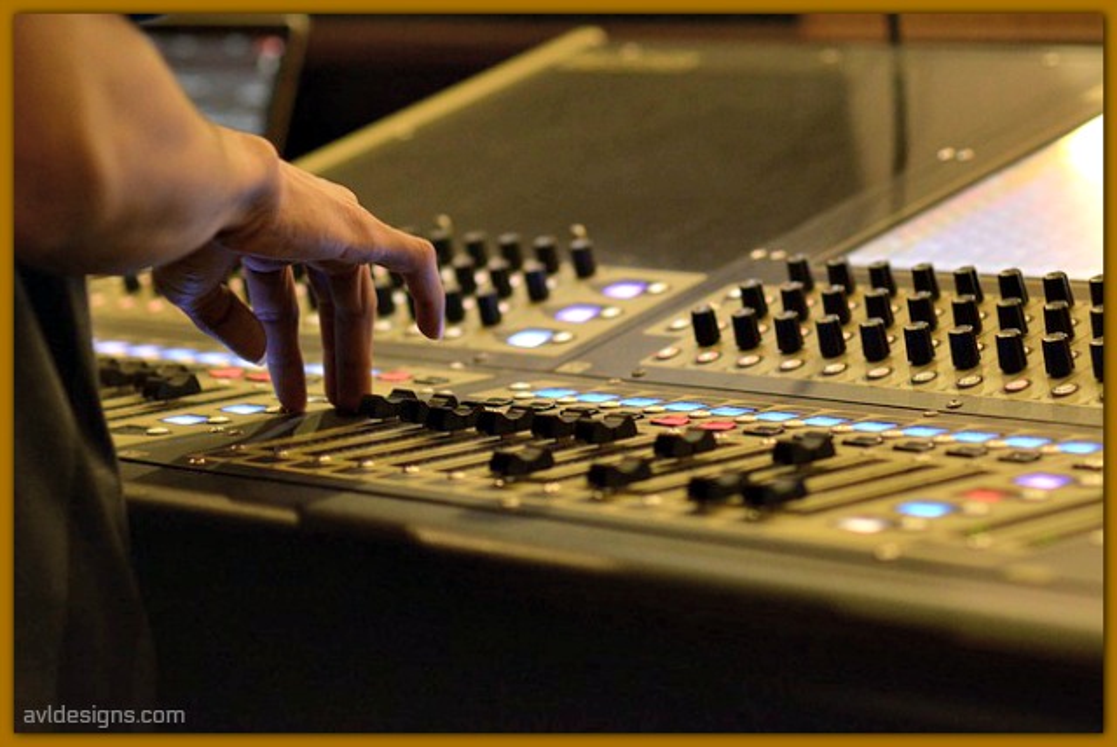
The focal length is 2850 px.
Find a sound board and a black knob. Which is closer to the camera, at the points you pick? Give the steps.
Sound board: pixel (712, 351), depth ≈ 130.2 cm
Black knob: pixel (618, 473), depth ≈ 108.9 cm
Comparison: 108.9 < 130.2
Answer: black knob
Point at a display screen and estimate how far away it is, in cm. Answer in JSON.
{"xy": [1013, 217], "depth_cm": 139.2}
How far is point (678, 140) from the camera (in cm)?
162.5
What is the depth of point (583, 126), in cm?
169.0
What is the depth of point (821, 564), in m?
1.002
